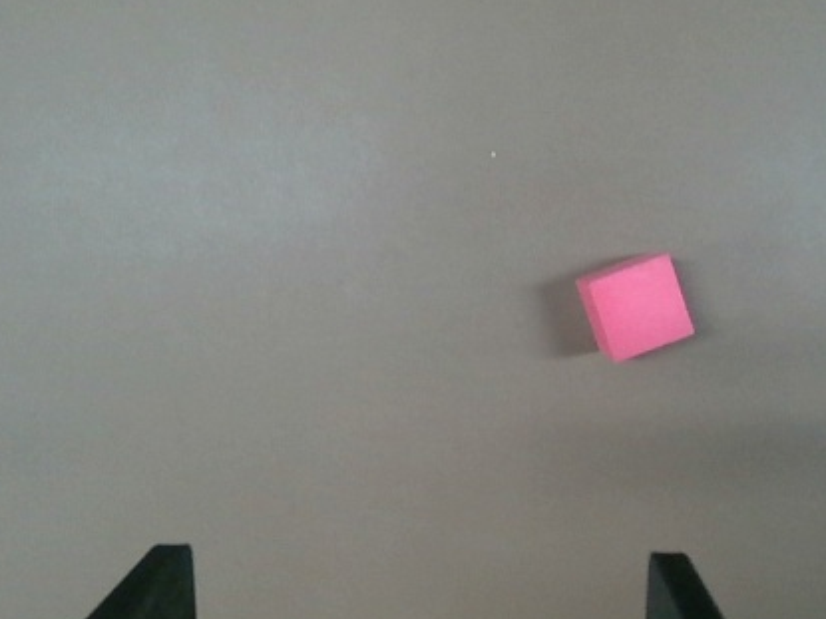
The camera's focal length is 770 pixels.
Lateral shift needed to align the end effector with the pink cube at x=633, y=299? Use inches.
I'd say 4.8 in to the right.
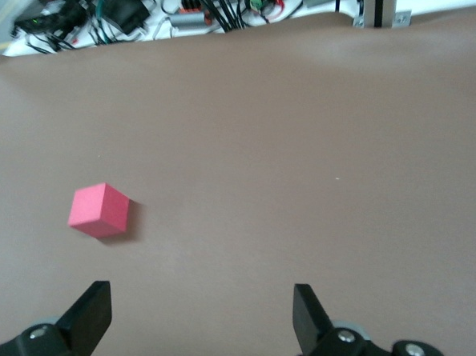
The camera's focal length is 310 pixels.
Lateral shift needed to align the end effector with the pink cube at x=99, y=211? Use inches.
I'd say 6.4 in to the left.
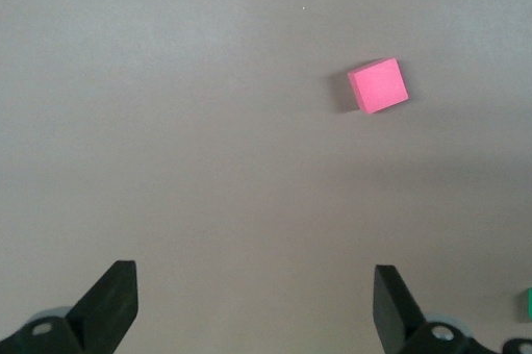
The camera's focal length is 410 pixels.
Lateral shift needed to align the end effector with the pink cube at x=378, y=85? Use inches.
I'd say 5.5 in to the right.
